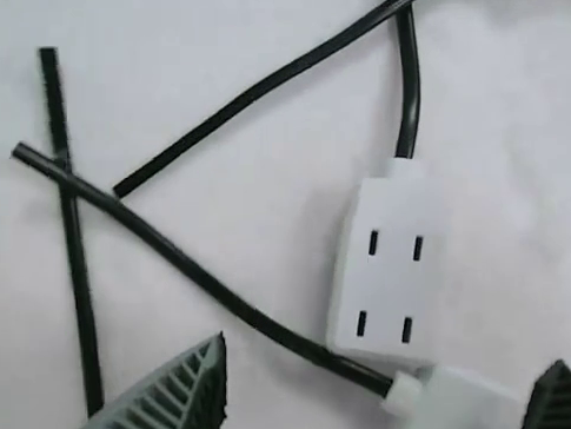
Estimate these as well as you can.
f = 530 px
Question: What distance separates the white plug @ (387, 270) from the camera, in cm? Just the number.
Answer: 13.8

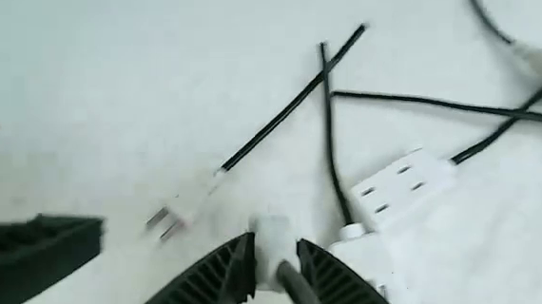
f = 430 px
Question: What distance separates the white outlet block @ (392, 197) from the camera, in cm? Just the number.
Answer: 22.1

